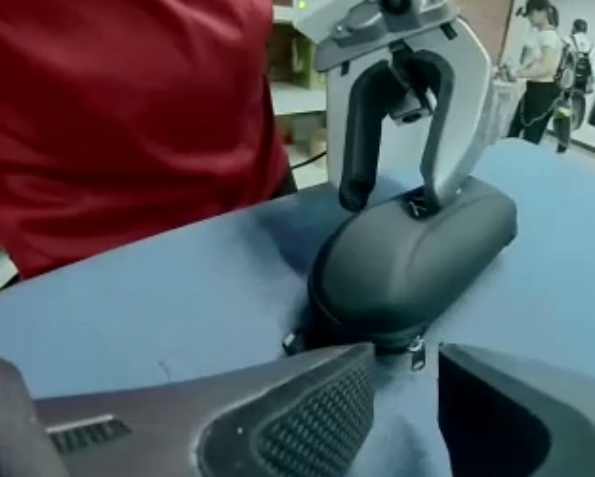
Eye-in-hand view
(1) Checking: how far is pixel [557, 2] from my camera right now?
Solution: I'd estimate 232.1 centimetres.
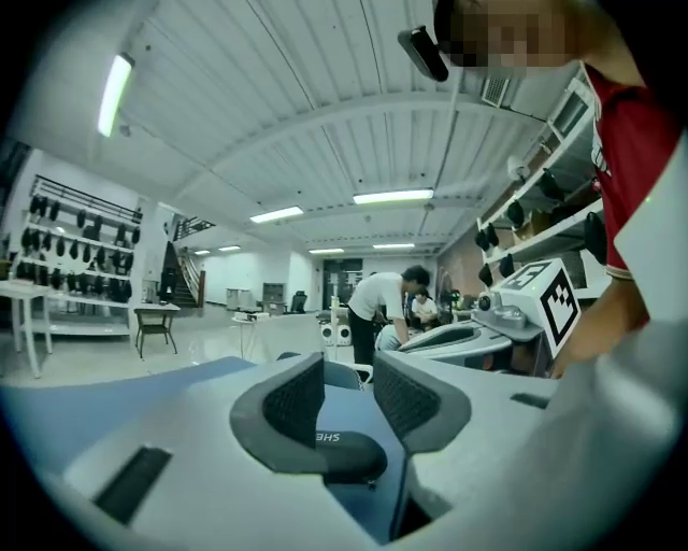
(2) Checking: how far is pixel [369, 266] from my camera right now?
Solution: I'd estimate 511.7 centimetres.
